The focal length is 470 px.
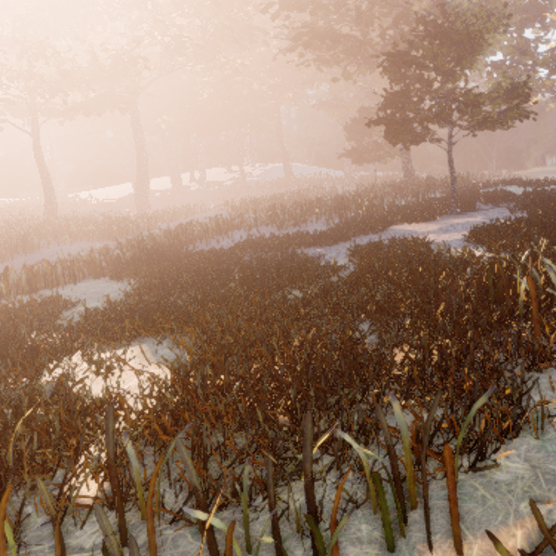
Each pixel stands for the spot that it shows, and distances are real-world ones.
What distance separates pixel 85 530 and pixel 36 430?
190 cm

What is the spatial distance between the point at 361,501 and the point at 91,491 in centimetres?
280

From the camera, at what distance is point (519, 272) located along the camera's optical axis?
23.5ft

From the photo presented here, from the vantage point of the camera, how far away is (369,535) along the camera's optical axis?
4.00 metres

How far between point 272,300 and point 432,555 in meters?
6.89

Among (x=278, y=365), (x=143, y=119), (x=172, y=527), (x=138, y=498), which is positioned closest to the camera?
(x=172, y=527)

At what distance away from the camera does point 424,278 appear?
9.35 metres

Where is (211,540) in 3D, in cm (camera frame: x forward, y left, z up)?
(387, 43, -183)

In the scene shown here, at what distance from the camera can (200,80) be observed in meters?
57.5

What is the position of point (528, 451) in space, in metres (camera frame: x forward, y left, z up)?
(4.42, -2.35, -1.59)

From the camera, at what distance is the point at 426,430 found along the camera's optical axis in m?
3.54

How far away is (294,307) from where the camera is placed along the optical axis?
31.6 ft

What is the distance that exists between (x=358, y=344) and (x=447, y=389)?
236 centimetres

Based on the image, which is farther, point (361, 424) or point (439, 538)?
point (361, 424)

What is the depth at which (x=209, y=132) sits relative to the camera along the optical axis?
66905 mm

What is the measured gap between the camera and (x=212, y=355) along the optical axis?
25.7 feet

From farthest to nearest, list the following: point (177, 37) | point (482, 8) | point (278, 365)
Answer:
point (177, 37)
point (482, 8)
point (278, 365)

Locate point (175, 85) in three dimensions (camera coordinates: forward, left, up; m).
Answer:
(62.43, 13.36, 25.81)

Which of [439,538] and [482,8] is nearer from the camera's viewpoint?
[439,538]

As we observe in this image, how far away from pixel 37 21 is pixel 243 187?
106ft

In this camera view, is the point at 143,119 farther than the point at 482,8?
Yes

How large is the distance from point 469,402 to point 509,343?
1.13 metres

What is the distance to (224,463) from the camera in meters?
5.46
